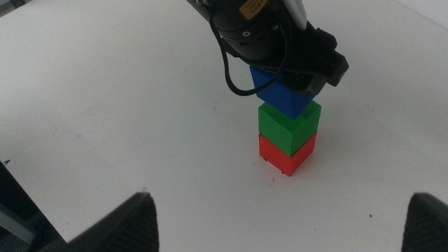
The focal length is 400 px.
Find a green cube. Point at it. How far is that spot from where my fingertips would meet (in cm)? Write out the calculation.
Where the fingertips would meet: at (281, 223), depth ≈ 11.9 cm
Green cube: at (288, 133), depth ≈ 42.4 cm
Ahead = object depth - fingertip depth = 42.4 - 11.9 = 30.5 cm
Right of the fingertips ≈ 2.4 cm
Down from the fingertips ≈ -1.3 cm
Distance = sqrt(ahead^2 + right^2 + down^2) = sqrt(30.5^2 + 2.4^2 + (-1.3)^2) = 30.6 cm
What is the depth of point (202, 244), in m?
0.46
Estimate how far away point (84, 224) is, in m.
0.47
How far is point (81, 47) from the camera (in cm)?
62.1
